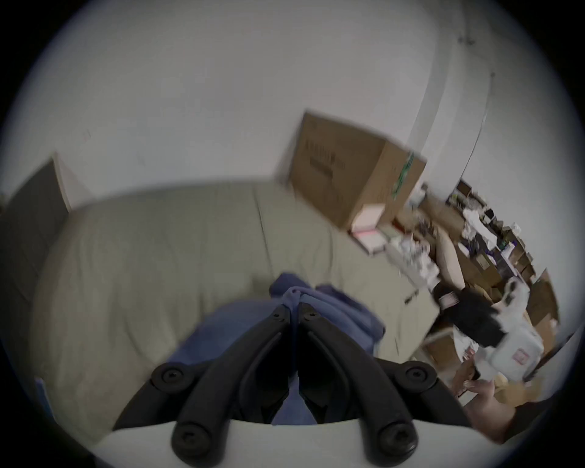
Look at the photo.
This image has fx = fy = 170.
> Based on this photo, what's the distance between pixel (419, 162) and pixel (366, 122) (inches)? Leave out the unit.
26.2
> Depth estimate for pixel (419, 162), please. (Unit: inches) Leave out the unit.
29.1
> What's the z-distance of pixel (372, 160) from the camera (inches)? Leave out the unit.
24.0
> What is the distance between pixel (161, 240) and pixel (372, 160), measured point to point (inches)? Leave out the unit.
33.9
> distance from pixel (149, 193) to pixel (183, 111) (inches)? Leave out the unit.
18.0
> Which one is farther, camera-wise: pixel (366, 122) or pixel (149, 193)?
pixel (366, 122)
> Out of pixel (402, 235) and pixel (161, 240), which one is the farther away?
pixel (402, 235)
